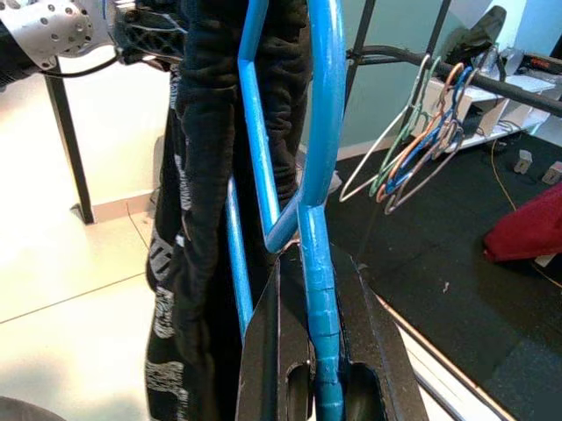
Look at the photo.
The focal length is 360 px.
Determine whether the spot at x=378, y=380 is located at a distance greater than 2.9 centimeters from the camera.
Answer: Yes
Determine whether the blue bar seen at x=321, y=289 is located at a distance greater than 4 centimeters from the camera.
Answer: Yes
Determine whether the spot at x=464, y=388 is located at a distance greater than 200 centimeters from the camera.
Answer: No
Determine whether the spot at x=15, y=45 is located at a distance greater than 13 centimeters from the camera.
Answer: Yes
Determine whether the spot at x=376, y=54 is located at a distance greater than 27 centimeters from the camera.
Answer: Yes
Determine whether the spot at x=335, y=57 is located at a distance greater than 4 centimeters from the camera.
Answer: Yes
